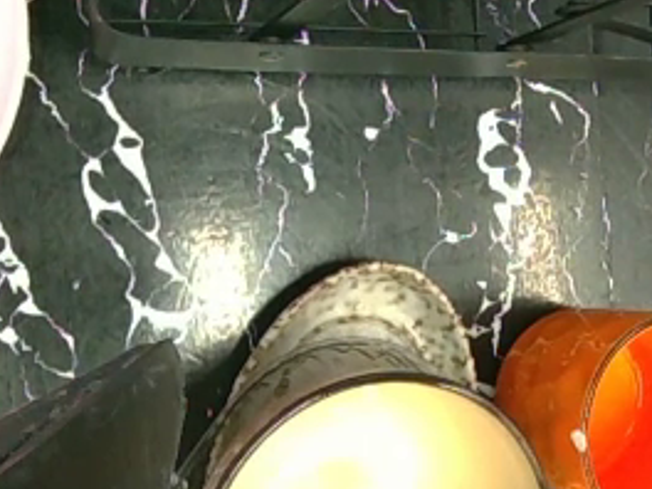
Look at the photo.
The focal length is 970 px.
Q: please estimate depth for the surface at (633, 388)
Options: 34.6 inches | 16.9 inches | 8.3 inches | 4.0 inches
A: 16.9 inches
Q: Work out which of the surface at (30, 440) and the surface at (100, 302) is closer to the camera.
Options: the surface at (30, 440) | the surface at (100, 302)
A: the surface at (30, 440)
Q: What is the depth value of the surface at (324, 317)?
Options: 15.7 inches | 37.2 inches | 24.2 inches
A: 15.7 inches
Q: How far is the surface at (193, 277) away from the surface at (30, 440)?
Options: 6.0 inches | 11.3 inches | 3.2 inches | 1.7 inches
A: 11.3 inches
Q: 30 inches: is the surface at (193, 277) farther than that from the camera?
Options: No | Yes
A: No
